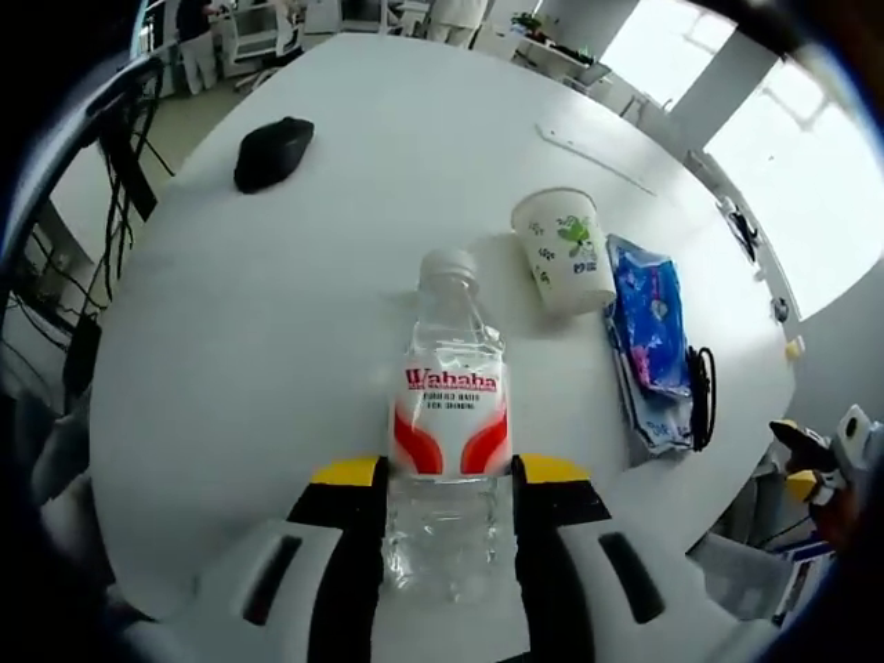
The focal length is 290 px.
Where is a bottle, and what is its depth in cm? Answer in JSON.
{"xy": [449, 431], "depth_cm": 10.3}
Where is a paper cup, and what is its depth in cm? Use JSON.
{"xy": [560, 234], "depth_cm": 17.9}
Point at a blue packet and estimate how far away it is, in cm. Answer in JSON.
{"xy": [645, 316], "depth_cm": 21.8}
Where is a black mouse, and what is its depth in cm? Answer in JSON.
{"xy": [271, 151], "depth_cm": 16.7}
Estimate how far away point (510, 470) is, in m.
0.110
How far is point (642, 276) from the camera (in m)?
0.232
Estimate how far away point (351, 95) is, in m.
0.277
